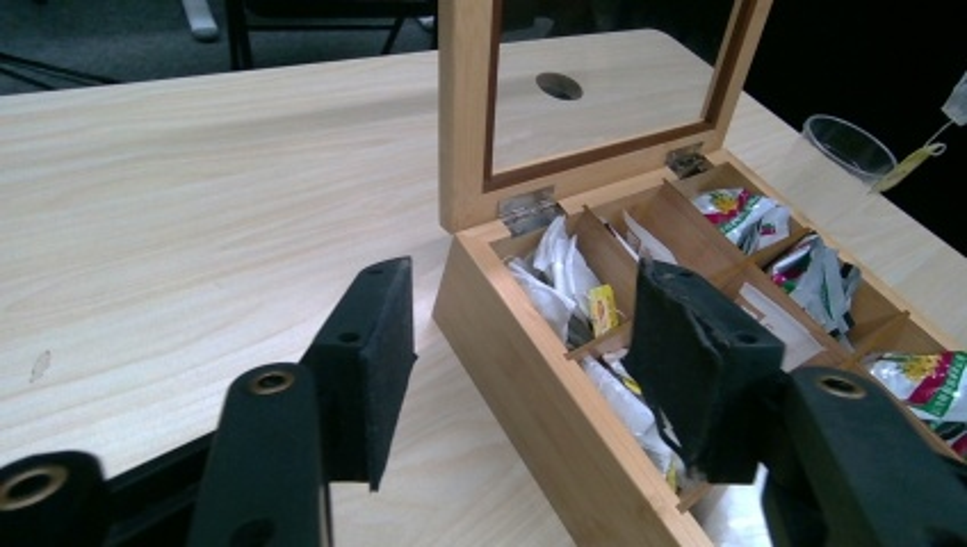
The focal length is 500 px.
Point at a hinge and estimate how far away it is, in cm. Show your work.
Pixel: (527, 210)
Edge pixels: (524, 195), (536, 229)
Size in pixels = √((536 − 524)² + (229 − 195)²) = 36 px
True size ≈ 1.9 cm
Distance from the camera = focal length × true size ÷ size in pixels = 500 × 1.9 ÷ 36 = 26.4 cm
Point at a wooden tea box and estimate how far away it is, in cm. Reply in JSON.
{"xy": [582, 110], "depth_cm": 26.8}
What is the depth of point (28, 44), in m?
1.261
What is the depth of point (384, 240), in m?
0.324
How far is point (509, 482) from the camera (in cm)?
24.7
